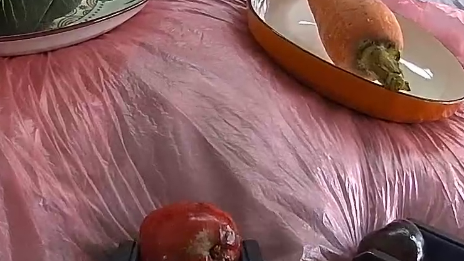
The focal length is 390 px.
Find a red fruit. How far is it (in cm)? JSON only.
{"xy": [190, 260], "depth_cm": 10.1}
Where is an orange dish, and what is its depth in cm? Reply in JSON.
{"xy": [372, 100], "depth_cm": 18.7}
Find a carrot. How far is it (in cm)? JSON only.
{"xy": [347, 12], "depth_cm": 20.0}
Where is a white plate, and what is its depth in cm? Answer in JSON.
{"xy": [33, 41], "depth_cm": 17.0}
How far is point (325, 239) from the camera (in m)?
0.127
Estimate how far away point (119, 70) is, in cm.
17.5
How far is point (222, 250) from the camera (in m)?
0.105
